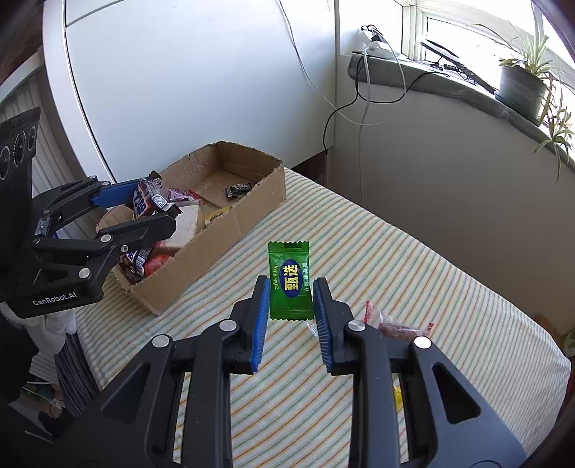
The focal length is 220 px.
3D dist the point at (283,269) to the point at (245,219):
15.9 centimetres
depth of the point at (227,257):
26.9 centimetres
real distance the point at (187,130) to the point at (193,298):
30.4 centimetres
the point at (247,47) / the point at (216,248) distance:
39.1 centimetres
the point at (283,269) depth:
12.6 centimetres
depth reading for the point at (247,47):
32.7 centimetres
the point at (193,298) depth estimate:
22.9 centimetres
